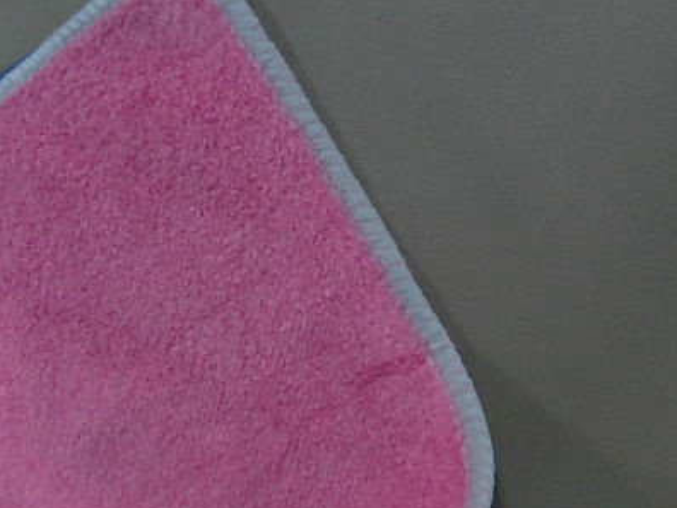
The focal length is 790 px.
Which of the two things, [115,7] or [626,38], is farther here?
[115,7]

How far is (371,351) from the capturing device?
205mm

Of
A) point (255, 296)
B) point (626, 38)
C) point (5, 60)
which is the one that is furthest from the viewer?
point (5, 60)

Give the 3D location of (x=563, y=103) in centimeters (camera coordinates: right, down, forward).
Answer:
(5.5, -3.7, 19.5)

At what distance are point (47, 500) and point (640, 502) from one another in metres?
0.167

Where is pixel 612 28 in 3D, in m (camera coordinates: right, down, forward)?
(0.065, -0.054, 0.192)

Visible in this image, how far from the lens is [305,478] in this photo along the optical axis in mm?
209

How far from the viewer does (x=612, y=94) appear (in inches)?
7.58

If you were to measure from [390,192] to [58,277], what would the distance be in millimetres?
100

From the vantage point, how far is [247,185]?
21.4 centimetres

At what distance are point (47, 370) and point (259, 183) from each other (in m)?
0.085

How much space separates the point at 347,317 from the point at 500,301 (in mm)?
39

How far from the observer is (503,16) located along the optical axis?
198 mm

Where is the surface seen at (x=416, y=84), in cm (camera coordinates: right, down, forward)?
(2.0, -4.3, 20.4)

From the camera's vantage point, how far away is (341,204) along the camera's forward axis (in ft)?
0.681

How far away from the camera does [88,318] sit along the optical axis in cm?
22.6

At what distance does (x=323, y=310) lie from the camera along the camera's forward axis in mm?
208

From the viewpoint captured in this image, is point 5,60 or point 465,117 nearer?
point 465,117

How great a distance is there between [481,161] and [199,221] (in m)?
0.077

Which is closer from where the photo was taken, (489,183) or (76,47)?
(489,183)

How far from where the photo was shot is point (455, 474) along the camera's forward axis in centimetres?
19.9

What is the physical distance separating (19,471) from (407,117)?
15.4 centimetres

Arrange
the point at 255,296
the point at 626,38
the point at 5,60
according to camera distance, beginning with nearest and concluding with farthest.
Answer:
the point at 626,38
the point at 255,296
the point at 5,60
